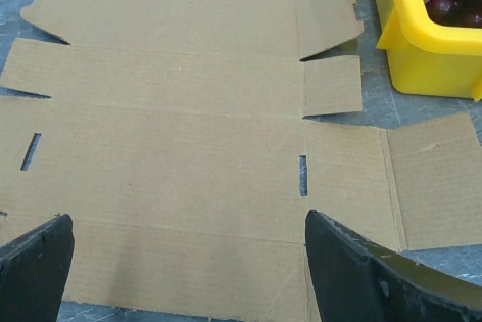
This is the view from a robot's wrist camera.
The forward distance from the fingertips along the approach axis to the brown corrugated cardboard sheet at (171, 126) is 12 cm.
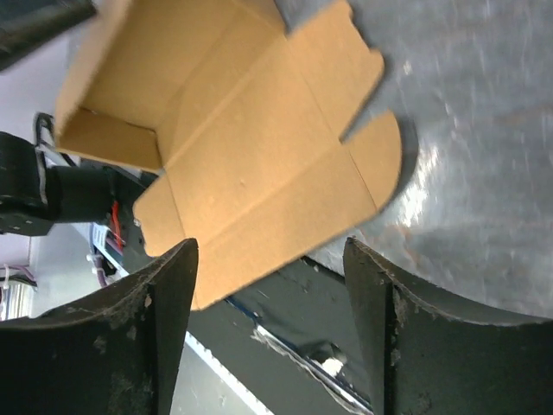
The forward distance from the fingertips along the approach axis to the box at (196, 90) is 20 cm.
